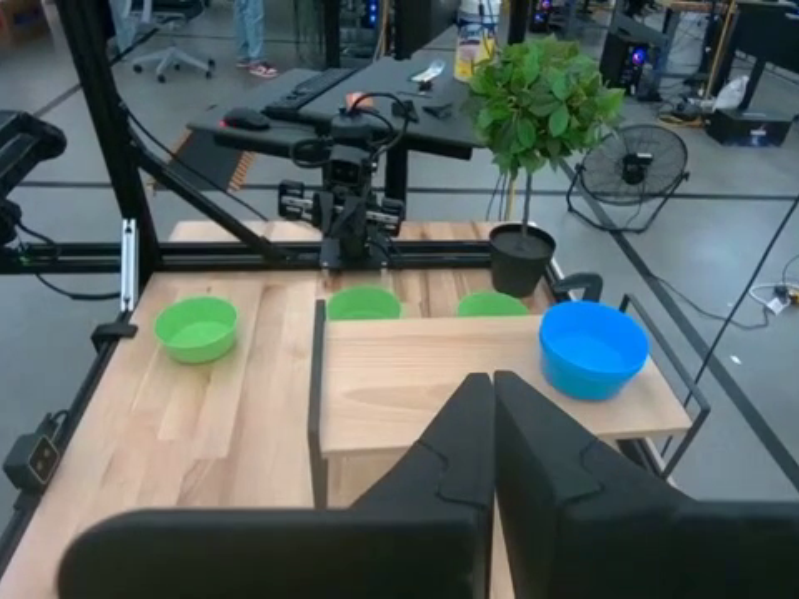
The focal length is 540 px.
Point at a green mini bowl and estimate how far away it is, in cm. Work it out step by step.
Position in the image: (488, 301)
Opposite edges: (459, 305), (523, 302)
Apparent span = √((523 - 459)² + (305 - 302)²) = 64 px
Actual span ≈ 10.7 cm
Distance from the camera = focal length × actual span / apparent span = 540 × 10.7 / 64 = 90.3 cm
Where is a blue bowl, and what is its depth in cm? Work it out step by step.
Position in the image: (591, 338)
Opposite edges: (543, 351), (648, 351)
Apparent span = 648 - 543 = 105 px
Actual span ≈ 11.6 cm
Distance from the camera = focal length × actual span / apparent span = 540 × 11.6 / 105 = 59.7 cm
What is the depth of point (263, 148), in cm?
134.1
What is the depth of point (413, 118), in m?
1.269
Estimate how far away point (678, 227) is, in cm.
302.0
